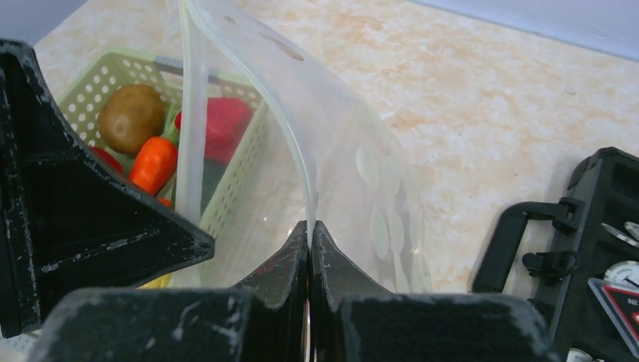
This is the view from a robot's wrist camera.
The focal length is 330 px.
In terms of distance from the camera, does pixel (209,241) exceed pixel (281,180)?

no

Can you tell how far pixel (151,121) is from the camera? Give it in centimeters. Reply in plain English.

Pixel (151,121) lies at roughly 37.8 centimetres from the camera.

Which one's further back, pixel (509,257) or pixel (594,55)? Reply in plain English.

Out of pixel (509,257) and pixel (594,55), the one further from the camera is pixel (594,55).

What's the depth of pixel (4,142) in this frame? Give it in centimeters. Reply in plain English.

Relative to the camera, pixel (4,142) sits at a depth of 9.7 centimetres.

